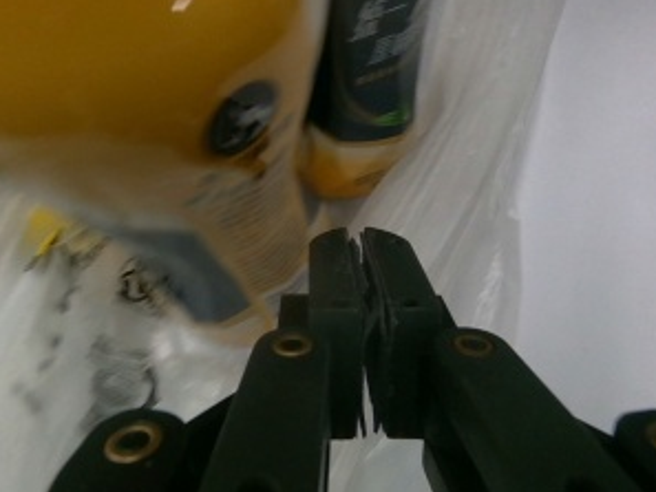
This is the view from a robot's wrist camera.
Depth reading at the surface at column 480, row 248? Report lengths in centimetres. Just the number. 18.3
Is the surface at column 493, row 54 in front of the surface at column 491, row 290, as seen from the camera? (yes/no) No
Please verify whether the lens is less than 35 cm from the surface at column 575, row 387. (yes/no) Yes
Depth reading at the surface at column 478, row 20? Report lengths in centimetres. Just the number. 21.9
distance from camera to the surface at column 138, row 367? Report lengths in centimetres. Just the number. 16.9
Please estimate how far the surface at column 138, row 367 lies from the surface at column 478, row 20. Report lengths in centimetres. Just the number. 20.6
